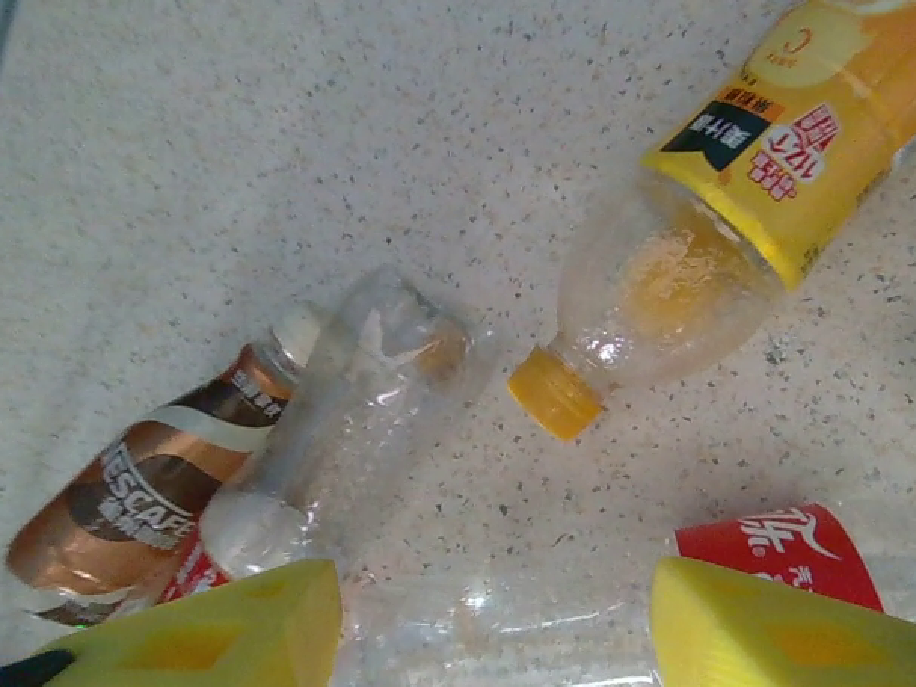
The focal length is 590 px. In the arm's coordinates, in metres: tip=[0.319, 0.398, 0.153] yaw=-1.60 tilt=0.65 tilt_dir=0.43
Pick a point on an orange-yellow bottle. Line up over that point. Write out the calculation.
Orange-yellow bottle: pixel (755, 181)
Where the gripper would land: (610, 497)
Gap right in the image ≈ 0.049 m
Gap up in the image ≈ 0.089 m
Image right, in the arm's axes = (cos(yaw), sin(yaw)) = (cos(-1.60), sin(-1.60)) = (-0.029, -1.000)
Image up, in the arm's axes = (-sin(yaw), cos(yaw)) = (1.000, -0.029)
Move = gap right × image right + gap up × image up = 0.049 × (-0.029, -1.000) + 0.089 × (1.000, -0.029) = (0.088, -0.052) m
New position = tip + move = (0.319, 0.398) + (0.088, -0.052) = (0.407, 0.346) m
Length of the move = √(0.088² + (-0.052)²) = 0.102 m
Already lined up (within 0.02 m)? 0.102 ≥ 0.02, so no
